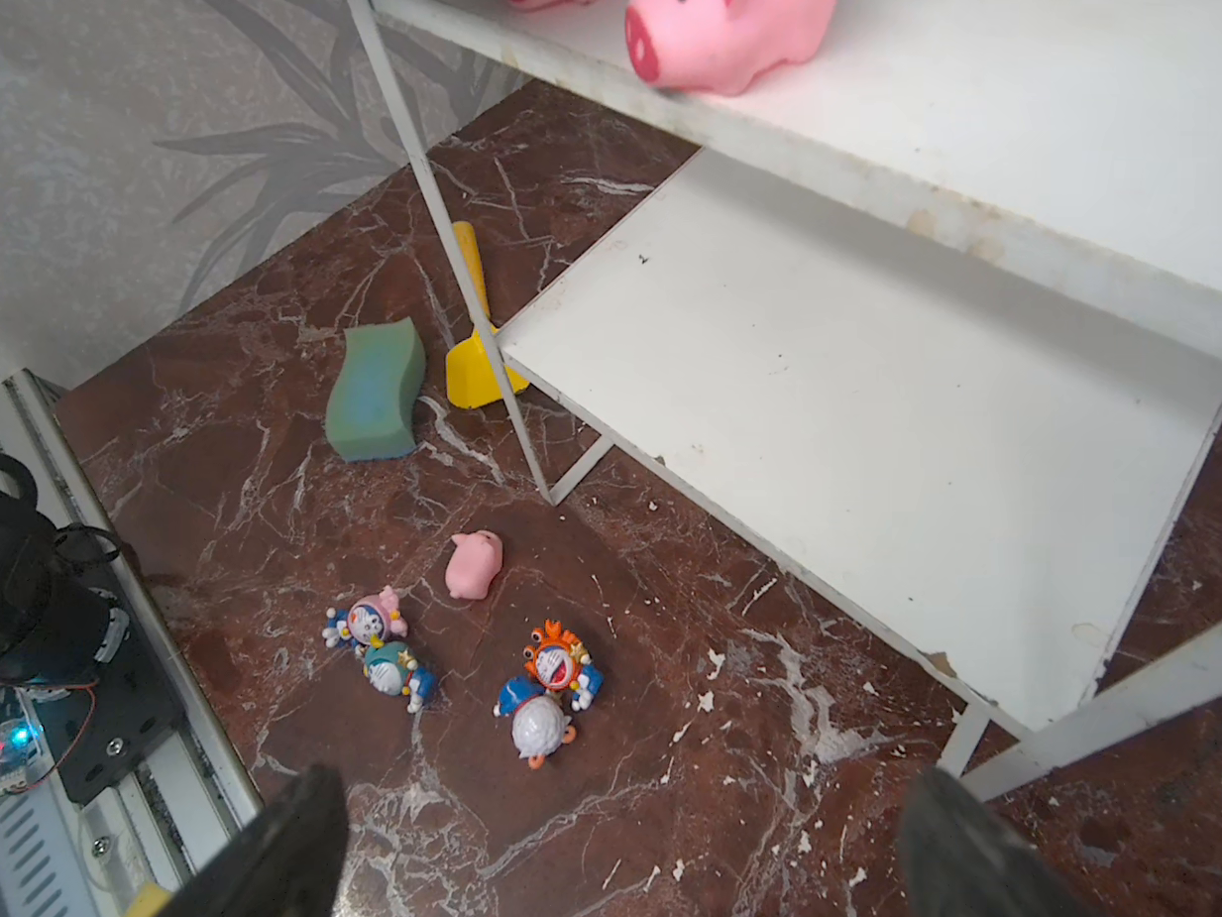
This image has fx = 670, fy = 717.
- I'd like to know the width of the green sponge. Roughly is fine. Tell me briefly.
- I'd put it at 7 centimetres.
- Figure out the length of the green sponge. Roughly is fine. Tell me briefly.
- Around 11 centimetres, longest side.
